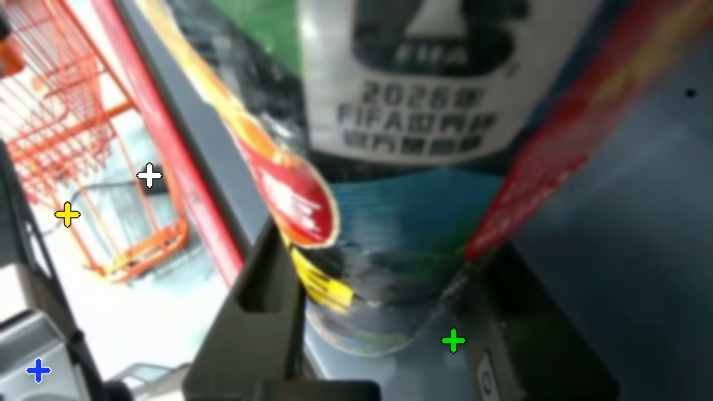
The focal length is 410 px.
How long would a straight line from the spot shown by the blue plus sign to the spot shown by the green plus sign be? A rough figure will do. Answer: 14 inches
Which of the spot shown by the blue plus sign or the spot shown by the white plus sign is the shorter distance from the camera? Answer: the spot shown by the blue plus sign
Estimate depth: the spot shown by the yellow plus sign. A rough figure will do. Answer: 53 inches
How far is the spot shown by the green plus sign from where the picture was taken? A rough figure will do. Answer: 9 inches
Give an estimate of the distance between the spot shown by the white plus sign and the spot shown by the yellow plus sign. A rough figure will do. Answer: 14 inches
